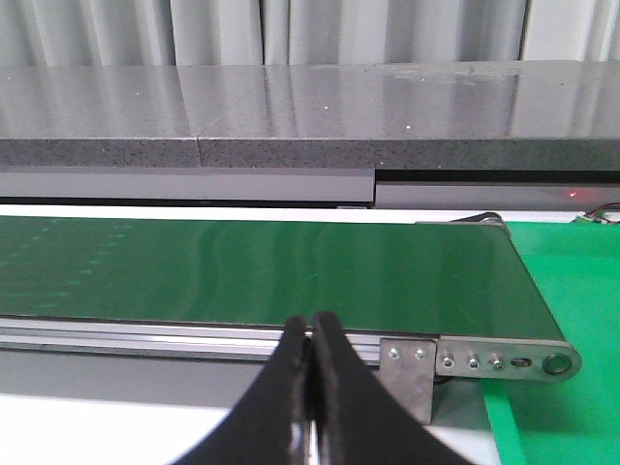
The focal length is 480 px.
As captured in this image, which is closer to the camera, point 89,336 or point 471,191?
point 89,336

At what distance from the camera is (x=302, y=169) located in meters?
0.607

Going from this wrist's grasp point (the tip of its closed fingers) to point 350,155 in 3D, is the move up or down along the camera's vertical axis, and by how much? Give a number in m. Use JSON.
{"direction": "up", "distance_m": 0.112}

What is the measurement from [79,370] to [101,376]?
20 millimetres

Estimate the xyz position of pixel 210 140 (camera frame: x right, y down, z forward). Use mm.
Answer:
(-119, -99, 591)

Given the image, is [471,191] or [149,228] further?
[471,191]

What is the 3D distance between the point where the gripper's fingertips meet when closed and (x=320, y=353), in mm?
24

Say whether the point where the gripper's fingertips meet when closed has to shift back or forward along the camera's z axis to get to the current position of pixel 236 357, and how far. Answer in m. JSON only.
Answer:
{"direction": "forward", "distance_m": 0.202}

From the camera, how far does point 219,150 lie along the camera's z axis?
0.596m

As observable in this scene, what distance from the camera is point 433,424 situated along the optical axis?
318 mm

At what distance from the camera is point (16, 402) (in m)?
0.345

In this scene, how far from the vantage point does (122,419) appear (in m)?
0.330

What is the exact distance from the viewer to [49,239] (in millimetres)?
419

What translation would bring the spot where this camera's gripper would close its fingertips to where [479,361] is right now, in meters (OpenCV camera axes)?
(0.099, 0.052, 0.169)

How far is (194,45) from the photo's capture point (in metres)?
1.166

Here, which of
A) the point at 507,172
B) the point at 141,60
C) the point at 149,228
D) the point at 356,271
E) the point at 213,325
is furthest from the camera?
the point at 141,60

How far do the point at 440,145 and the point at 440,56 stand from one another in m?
0.650

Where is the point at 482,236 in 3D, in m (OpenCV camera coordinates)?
(0.147, 0.013, 0.399)

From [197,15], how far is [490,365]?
1093 millimetres

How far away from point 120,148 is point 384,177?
337 millimetres

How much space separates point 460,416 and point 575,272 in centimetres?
22.6

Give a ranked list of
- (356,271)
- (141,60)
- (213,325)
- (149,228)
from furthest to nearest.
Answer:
(141,60)
(149,228)
(356,271)
(213,325)

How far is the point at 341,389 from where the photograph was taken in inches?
3.14

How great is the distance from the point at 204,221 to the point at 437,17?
889 millimetres

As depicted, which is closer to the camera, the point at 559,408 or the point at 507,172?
the point at 559,408

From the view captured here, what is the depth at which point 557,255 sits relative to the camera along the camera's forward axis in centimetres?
49.2

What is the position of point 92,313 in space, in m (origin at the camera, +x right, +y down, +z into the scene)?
(-0.144, 0.062, 0.322)
